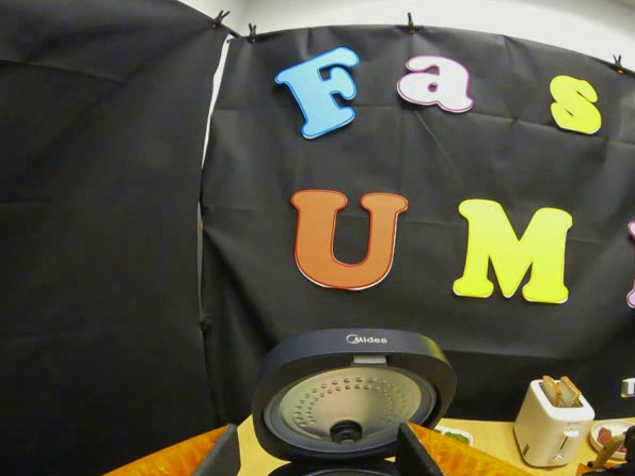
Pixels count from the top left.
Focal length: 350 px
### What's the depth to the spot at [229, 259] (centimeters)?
93.7 cm.

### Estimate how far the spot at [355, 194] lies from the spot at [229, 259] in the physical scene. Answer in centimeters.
40.3 cm.

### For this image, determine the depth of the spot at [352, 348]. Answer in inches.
10.7 in.

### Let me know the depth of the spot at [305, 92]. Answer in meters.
0.948 m.

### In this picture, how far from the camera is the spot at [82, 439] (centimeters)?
55.4 cm.

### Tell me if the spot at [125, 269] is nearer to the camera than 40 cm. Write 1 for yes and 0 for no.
0

